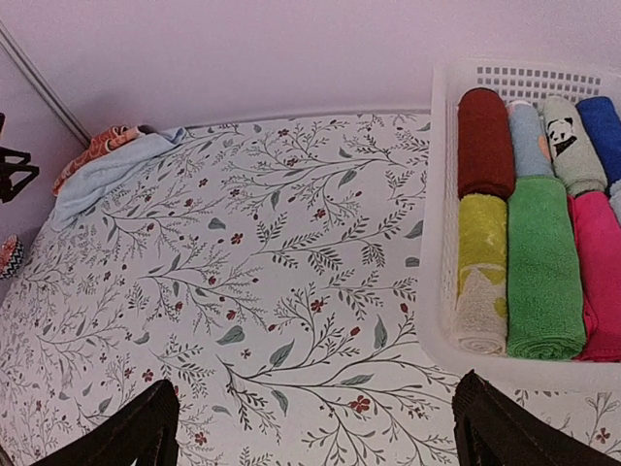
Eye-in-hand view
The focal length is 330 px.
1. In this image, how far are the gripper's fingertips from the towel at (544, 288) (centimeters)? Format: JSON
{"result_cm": 19.1}
